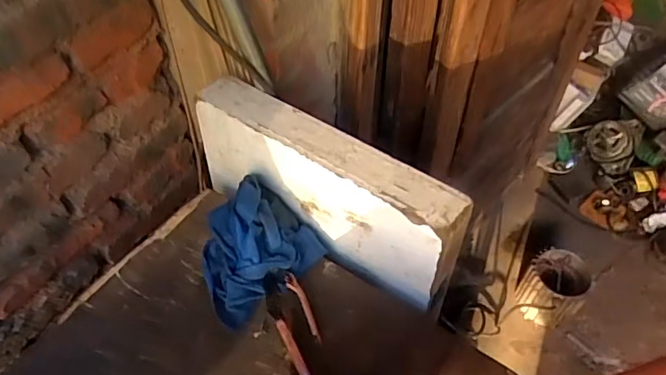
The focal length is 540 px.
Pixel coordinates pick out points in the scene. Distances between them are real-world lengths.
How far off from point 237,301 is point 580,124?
1090 mm

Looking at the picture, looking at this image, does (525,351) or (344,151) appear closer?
(344,151)

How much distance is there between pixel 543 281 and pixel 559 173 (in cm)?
34.5

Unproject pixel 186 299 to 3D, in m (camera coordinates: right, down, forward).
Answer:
(-0.162, 0.123, 0.591)

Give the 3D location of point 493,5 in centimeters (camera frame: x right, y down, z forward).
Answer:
(21.8, -24.8, 72.8)

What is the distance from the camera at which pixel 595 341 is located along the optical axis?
4.020 feet

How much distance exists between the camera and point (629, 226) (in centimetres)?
131.3

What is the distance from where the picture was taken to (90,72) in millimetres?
649

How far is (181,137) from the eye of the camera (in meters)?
0.843

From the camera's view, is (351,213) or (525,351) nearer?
(351,213)

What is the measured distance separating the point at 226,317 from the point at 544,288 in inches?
32.97

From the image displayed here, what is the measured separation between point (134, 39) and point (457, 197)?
44.2 cm

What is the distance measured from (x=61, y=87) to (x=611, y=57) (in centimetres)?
107.9

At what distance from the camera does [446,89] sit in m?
0.811

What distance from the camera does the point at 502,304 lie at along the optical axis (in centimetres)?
127.1

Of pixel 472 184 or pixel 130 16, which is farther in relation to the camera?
pixel 472 184

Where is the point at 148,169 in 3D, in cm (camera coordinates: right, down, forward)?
(-28.0, -2.7, 81.7)

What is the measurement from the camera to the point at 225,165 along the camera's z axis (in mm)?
683

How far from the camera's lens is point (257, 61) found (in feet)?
2.027

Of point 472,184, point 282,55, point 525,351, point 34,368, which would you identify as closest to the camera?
point 34,368

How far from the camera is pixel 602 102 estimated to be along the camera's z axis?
1316mm

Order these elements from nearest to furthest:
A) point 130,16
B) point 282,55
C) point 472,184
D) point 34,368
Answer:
point 34,368
point 130,16
point 282,55
point 472,184

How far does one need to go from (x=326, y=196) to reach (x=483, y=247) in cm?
90.2
